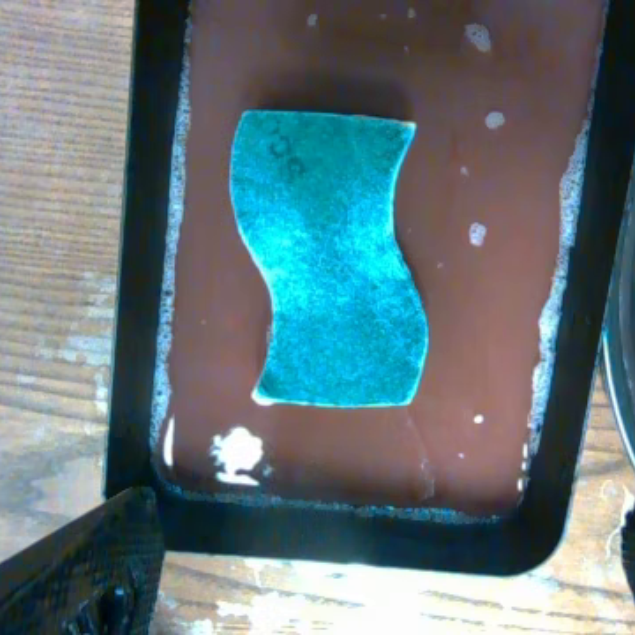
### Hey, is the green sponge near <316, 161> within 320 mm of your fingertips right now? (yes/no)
Yes.

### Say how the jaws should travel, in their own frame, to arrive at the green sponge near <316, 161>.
Left 29 mm, up 30 mm, forward 151 mm.

